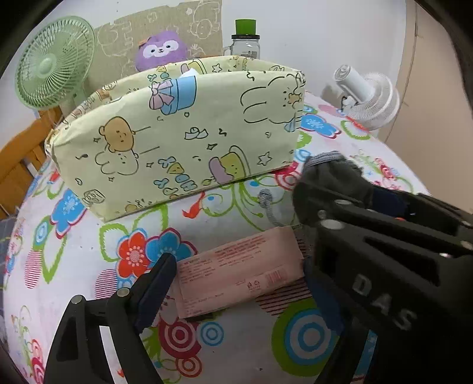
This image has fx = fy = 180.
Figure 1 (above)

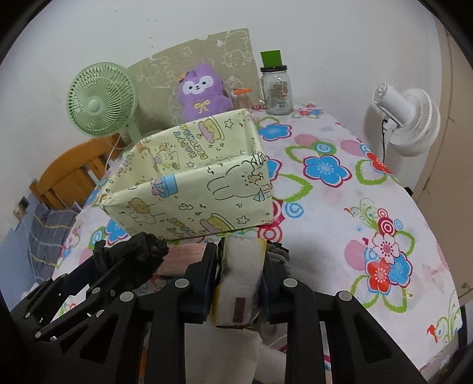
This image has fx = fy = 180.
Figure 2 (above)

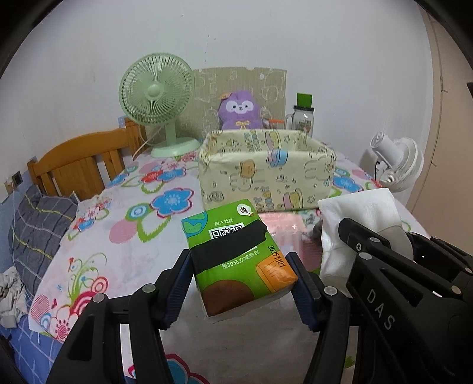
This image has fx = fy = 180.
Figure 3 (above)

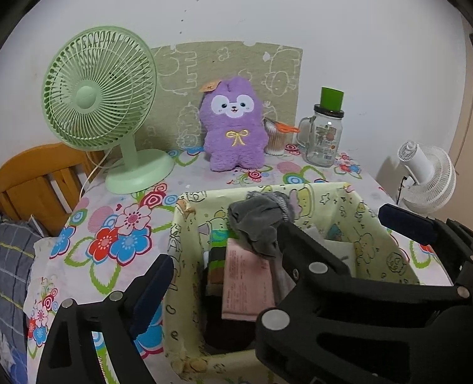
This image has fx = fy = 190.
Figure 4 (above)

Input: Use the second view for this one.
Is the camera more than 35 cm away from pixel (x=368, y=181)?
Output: No
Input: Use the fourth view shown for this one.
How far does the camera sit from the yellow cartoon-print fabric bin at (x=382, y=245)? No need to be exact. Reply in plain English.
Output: Measured from the camera, the yellow cartoon-print fabric bin at (x=382, y=245) is 14 cm away.
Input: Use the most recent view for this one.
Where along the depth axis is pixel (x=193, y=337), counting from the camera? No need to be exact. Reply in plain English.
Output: The camera sees pixel (x=193, y=337) at a depth of 10 cm.
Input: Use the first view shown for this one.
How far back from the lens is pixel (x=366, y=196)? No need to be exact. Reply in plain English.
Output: Pixel (x=366, y=196) lies at roughly 9 cm from the camera.
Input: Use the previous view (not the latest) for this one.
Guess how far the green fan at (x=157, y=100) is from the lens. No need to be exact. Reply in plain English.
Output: From the lens, the green fan at (x=157, y=100) is about 38 cm away.
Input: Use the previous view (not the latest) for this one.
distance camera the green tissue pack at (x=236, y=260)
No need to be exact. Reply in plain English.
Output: The green tissue pack at (x=236, y=260) sits 10 cm from the camera.
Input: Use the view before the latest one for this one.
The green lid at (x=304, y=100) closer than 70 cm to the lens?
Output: Yes
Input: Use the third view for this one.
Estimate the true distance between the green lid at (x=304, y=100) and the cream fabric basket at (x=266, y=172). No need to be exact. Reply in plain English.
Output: The green lid at (x=304, y=100) and the cream fabric basket at (x=266, y=172) are 43 cm apart.
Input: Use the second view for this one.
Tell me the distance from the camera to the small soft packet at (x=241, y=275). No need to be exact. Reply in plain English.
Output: The distance between the camera and the small soft packet at (x=241, y=275) comes out to 9 cm.
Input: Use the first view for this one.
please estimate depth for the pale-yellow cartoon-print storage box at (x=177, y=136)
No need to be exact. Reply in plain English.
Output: Seen from the camera, the pale-yellow cartoon-print storage box at (x=177, y=136) lies at a depth of 11 cm.
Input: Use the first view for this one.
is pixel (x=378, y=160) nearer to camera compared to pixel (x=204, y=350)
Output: No
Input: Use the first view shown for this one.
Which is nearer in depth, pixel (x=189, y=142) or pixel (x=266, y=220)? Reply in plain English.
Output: Looking at pixel (x=189, y=142) and pixel (x=266, y=220), the camera sits closer to pixel (x=189, y=142).
